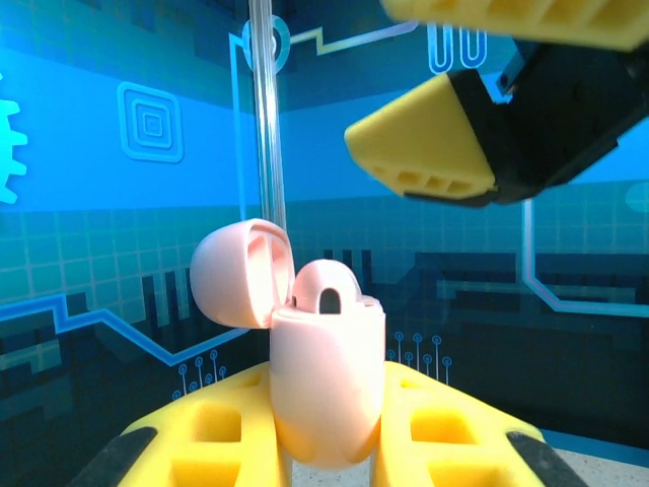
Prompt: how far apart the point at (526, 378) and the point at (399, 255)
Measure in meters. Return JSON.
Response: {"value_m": 0.305}

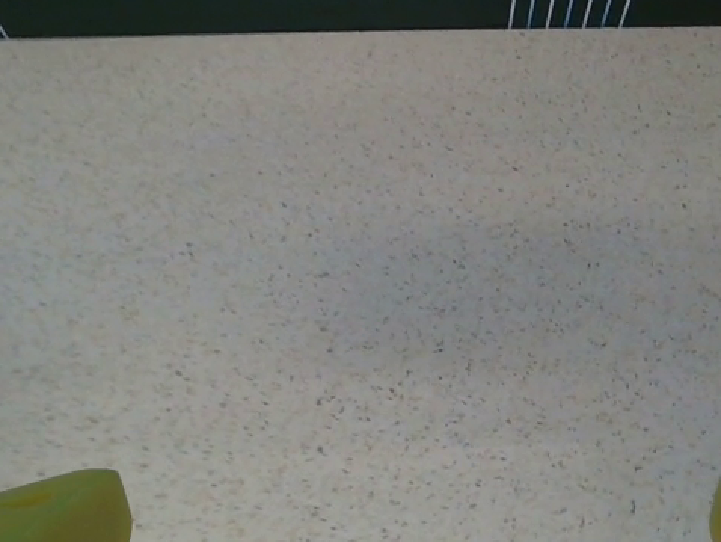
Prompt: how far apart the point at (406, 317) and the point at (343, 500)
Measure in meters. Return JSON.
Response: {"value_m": 0.129}

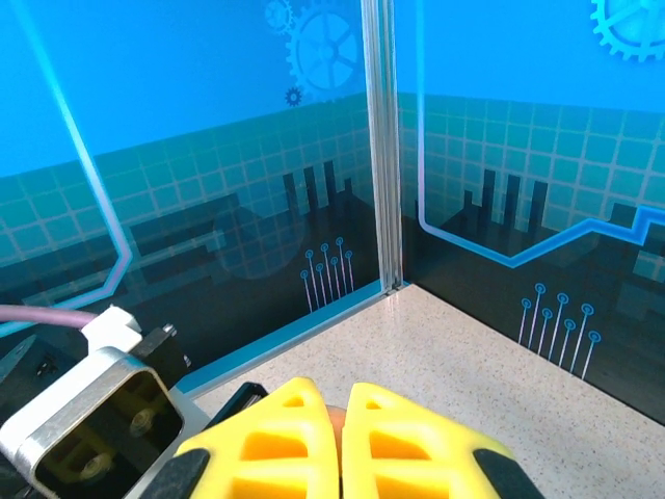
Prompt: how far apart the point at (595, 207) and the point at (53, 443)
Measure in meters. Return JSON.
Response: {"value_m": 0.606}

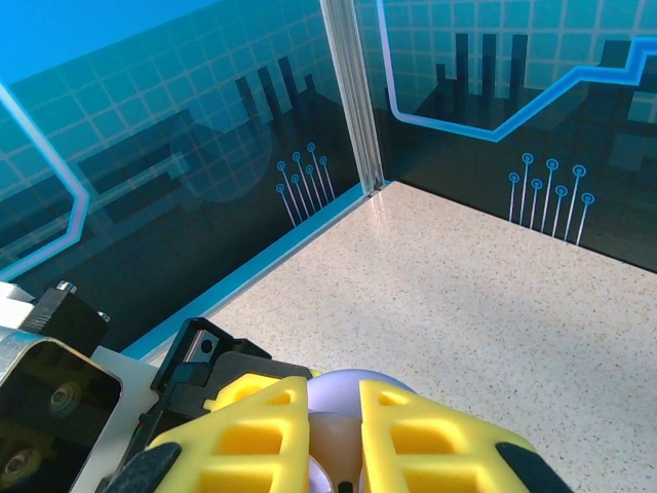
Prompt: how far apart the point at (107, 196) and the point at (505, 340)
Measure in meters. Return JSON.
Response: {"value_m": 0.591}

